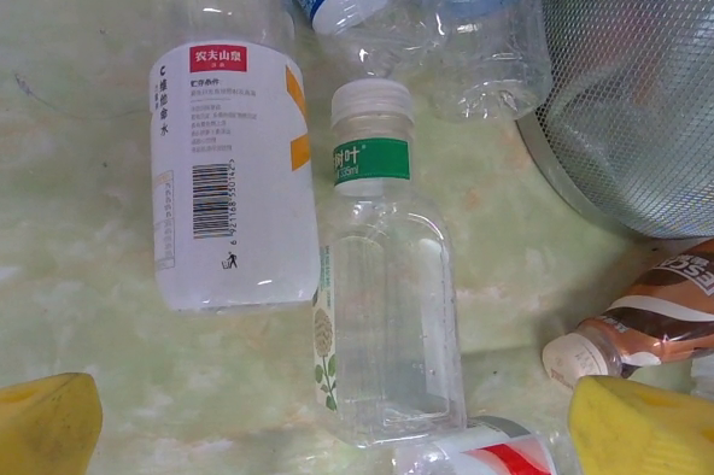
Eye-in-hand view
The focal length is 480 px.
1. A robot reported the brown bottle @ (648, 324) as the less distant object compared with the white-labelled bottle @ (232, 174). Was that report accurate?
no
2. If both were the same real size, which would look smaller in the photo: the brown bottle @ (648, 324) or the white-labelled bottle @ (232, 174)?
the brown bottle
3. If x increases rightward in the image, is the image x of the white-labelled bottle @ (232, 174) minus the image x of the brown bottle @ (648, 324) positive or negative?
negative
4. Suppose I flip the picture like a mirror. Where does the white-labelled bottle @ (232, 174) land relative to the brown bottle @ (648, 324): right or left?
right
